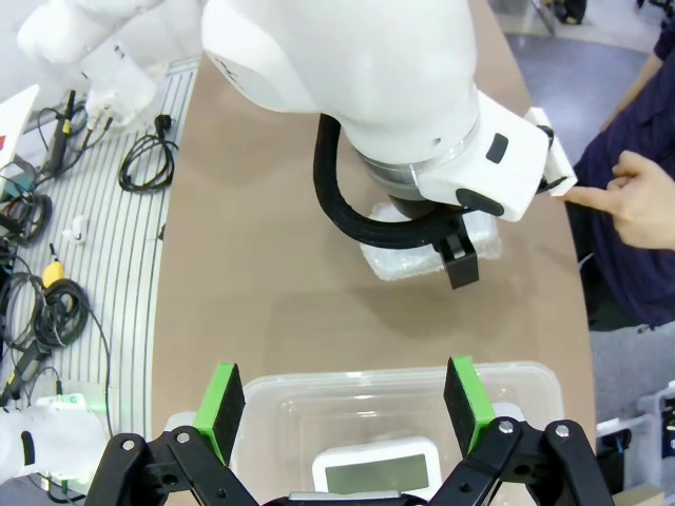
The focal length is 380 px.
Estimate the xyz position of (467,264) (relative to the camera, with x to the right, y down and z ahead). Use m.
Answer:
(0.111, 0.003, 0.317)

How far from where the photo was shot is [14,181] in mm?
806

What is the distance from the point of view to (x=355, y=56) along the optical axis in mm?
144

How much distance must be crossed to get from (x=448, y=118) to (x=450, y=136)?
15 millimetres

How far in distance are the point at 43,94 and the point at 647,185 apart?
284.2 cm

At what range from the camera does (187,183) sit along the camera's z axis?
577 mm

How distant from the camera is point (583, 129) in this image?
1.528m

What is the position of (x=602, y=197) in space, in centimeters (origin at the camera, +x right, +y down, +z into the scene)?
(26.6, -6.4, 31.8)

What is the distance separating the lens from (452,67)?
0.516ft

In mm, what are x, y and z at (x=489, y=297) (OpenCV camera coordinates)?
(192, 46, 459)

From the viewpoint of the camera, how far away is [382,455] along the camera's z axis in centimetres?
37.3

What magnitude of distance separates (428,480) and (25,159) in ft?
4.507

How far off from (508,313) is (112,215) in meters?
0.792

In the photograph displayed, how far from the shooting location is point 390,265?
0.410m

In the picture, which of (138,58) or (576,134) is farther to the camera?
(138,58)

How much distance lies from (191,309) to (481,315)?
387 mm

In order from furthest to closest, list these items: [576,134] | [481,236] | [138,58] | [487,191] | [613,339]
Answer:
[138,58], [576,134], [613,339], [481,236], [487,191]

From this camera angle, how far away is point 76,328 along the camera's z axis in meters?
0.659

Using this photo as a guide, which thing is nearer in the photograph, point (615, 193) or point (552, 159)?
point (552, 159)

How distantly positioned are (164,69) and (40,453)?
93.8 cm

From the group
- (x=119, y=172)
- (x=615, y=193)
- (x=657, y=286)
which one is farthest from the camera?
(x=119, y=172)

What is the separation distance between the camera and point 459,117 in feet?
0.628

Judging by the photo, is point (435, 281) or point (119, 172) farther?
point (119, 172)
